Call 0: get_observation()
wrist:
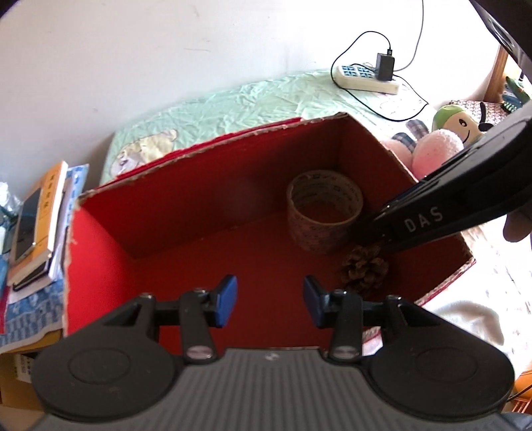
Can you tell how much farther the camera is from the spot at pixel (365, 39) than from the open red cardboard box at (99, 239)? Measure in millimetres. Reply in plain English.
The front-to-back separation from the open red cardboard box at (99, 239) back to the spot at pixel (365, 39) is 336 mm.
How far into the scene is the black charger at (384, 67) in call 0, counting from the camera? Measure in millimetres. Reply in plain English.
The z-distance from the camera to the black charger at (384, 67) in call 0 is 465 mm.
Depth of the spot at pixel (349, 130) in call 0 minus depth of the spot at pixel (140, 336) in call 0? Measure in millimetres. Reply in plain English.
Measured from the camera, the spot at pixel (349, 130) in call 0 sits behind the spot at pixel (140, 336) in call 0 by 179 mm.
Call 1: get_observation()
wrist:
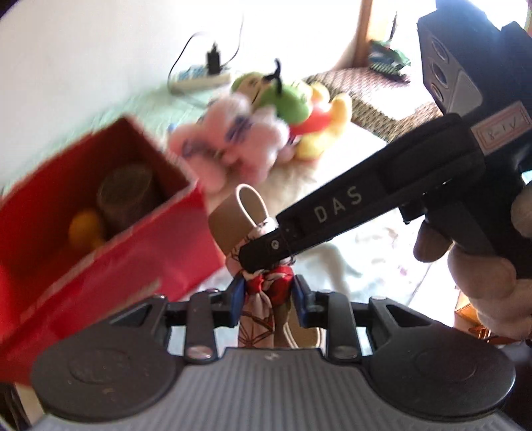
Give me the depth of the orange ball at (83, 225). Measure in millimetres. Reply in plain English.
In camera coordinates, the orange ball at (83, 225) has a depth of 248 mm.
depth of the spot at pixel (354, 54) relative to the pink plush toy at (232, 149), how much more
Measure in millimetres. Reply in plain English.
How much farther the spot at pixel (354, 54) is than the pink plush toy at (232, 149) from the camera: 849 mm.
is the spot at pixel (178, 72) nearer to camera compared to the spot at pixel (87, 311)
No
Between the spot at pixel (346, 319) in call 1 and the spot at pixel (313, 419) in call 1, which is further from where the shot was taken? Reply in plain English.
From the camera's viewpoint, the farther of the spot at pixel (313, 419) in call 1 and the spot at pixel (346, 319) in call 1 is the spot at pixel (346, 319) in call 1.
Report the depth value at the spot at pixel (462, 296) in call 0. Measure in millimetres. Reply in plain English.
Along the camera's viewing axis, the spot at pixel (462, 296) in call 0 is 233 mm out.
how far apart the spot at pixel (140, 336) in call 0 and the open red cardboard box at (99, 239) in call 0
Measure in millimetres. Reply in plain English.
The vector from the spot at pixel (140, 336) in call 0 to the open red cardboard box at (99, 239) in call 0 has a length of 210 mm.
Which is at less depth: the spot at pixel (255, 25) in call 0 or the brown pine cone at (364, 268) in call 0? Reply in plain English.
Between the spot at pixel (255, 25) in call 0 and the brown pine cone at (364, 268) in call 0, the one that comes first in depth is the brown pine cone at (364, 268) in call 0.
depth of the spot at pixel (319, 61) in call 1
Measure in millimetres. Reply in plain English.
From the lens, the spot at pixel (319, 61) in call 1 is about 1044 mm away.
